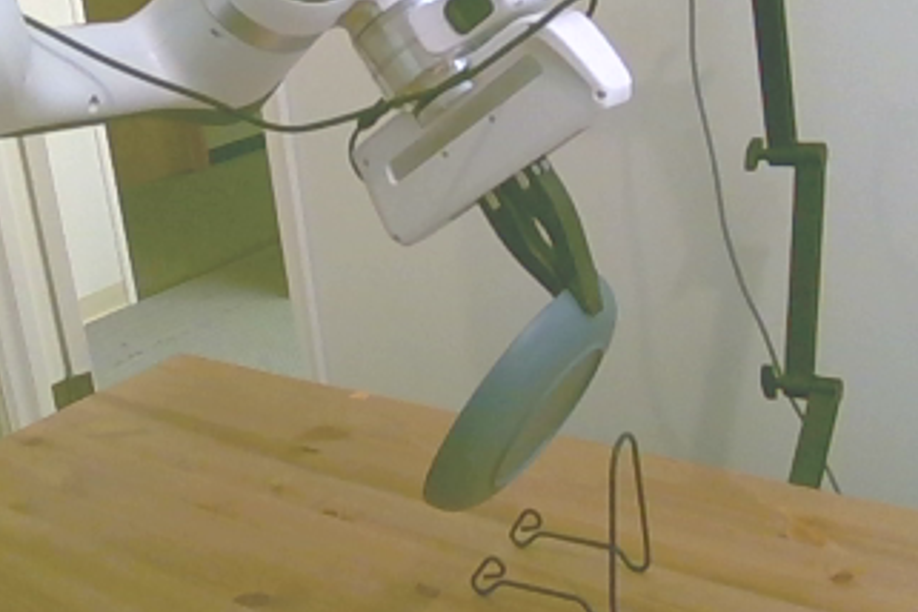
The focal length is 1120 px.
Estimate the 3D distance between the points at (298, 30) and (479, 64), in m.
0.11
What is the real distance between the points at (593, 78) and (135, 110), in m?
0.28
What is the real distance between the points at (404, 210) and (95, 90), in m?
0.22
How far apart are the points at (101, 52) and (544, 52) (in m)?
0.26
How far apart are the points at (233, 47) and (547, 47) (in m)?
0.18
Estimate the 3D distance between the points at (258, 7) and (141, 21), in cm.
10.8
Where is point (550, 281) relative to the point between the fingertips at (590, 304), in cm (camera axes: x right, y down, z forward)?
-2.5, -1.4, 0.1
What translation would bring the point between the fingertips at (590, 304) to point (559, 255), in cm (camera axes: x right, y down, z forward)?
-2.1, -3.0, -0.8
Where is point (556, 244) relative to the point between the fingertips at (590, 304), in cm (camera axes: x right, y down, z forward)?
-2.3, -3.7, -0.9
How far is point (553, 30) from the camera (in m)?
0.64
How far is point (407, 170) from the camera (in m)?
0.74
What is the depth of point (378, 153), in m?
0.75
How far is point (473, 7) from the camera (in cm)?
65.6
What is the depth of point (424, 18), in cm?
67.3
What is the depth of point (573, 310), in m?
0.69
